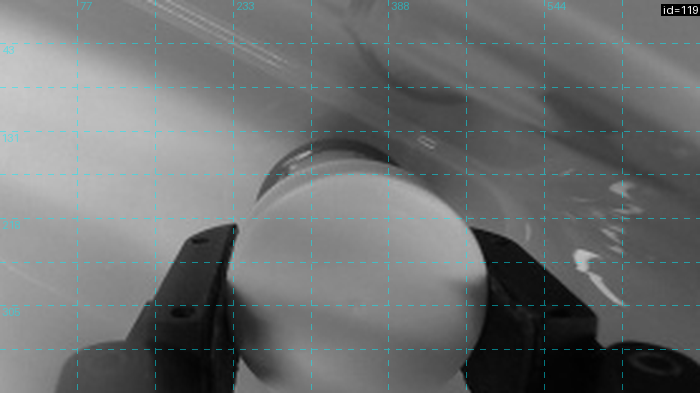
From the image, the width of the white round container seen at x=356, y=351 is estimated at 4 cm.
